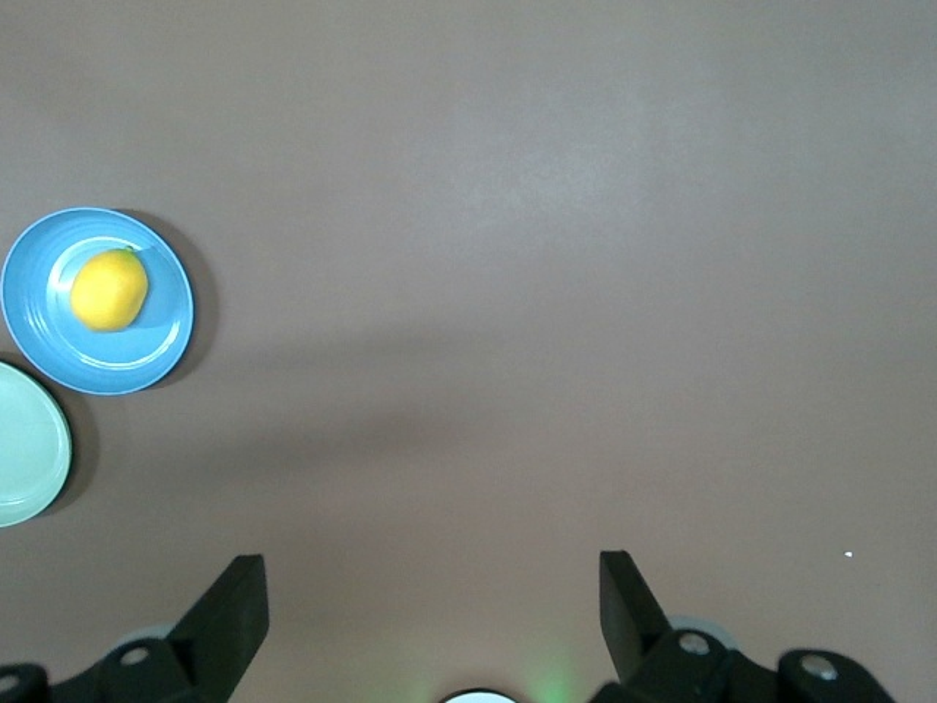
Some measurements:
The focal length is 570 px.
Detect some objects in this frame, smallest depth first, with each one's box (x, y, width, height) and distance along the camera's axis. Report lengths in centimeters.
yellow lemon: [70, 248, 78, 83]; 55.2 cm
blue plate: [0, 208, 193, 187]; 59.2 cm
mint green plate: [0, 363, 72, 164]; 63.1 cm

